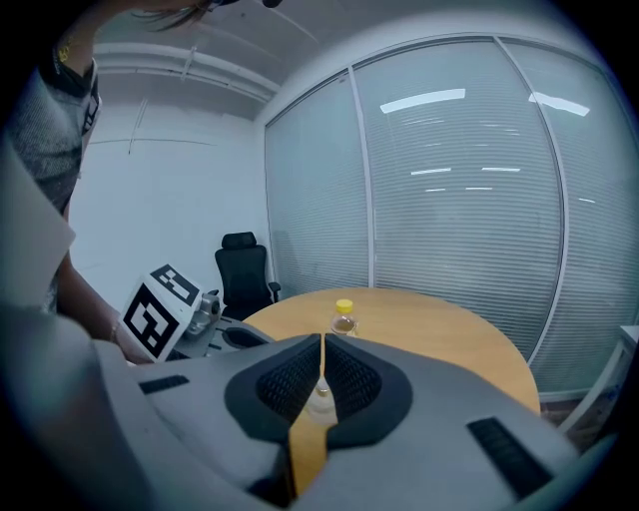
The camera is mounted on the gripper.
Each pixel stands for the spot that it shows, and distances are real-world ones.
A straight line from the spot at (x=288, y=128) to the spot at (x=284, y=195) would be 659 mm long.
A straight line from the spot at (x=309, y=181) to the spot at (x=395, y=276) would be 932 mm long.
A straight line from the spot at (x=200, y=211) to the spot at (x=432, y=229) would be 1871 mm long.
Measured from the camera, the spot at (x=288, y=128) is 1140 mm away.
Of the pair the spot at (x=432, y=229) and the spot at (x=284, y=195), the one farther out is the spot at (x=284, y=195).
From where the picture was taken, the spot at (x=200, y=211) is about 1222 mm away.
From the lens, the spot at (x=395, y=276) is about 819 mm away.
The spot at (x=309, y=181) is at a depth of 1105 mm.
